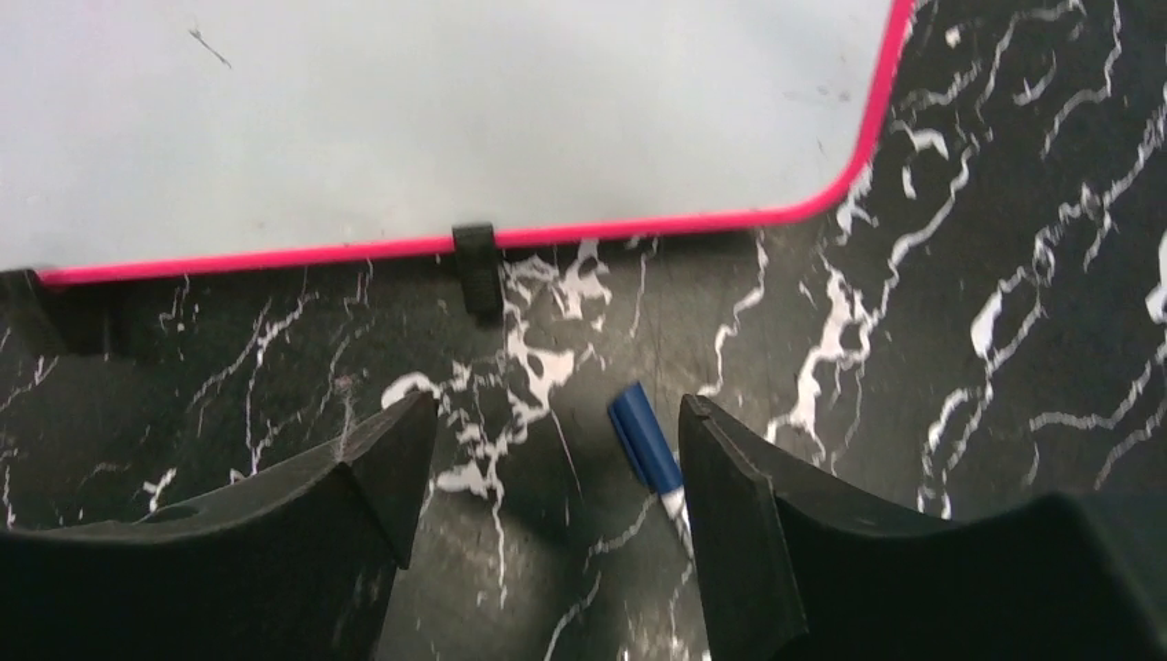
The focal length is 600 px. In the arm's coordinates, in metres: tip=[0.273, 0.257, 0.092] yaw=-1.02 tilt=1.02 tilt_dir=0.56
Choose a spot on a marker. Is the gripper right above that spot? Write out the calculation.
Marker: pixel (629, 412)
Where the gripper would land: (564, 413)
Offset right in the image ≈ 0.025 m
Offset up in the image ≈ 0.000 m
Image right, in the arm's axes = (cos(yaw), sin(yaw)) = (cos(-1.02), sin(-1.02)) = (0.523, -0.852)
Image up, in the arm's axes = (-sin(yaw), cos(yaw)) = (0.852, 0.523)
Move = offset right × image right + offset up × image up = 0.025 × (0.523, -0.852) + 0.000 × (0.852, 0.523) = (0.013, -0.021) m
New position = tip + move = (0.273, 0.257) + (0.013, -0.021) = (0.286, 0.236) m
Distance to move = √(0.013² + (-0.021)²) = 0.025 m
Lined up (within 0.02 m)? 0.025 ≥ 0.02, so no
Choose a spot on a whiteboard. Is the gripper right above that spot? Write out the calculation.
Whiteboard: pixel (245, 130)
Where the gripper would land: (564, 413)
Offset right in the image ≈ -0.087 m
Offset up in the image ≈ 0.079 m
Image right, in the arm's axes = (cos(yaw), sin(yaw)) = (cos(-1.02), sin(-1.02)) = (0.523, -0.852)
Image up, in the arm's axes = (-sin(yaw), cos(yaw)) = (0.852, 0.523)
Move = offset right × image right + offset up × image up = -0.087 × (0.523, -0.852) + 0.079 × (0.852, 0.523) = (0.022, 0.115) m
New position = tip + move = (0.273, 0.257) + (0.022, 0.115) = (0.295, 0.372) m
Distance to move = √(0.022² + 0.115²) = 0.117 m
Lined up (within 0.02 m)? 0.117 ≥ 0.02, so no
